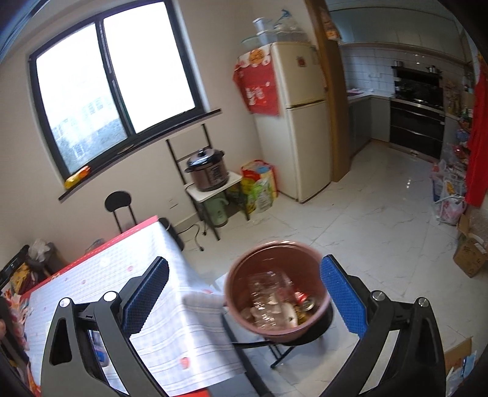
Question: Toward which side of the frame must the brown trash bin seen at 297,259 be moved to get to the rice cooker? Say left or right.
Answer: left

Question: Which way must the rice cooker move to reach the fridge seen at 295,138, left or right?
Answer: right

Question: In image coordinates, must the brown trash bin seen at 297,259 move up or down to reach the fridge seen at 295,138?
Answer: up

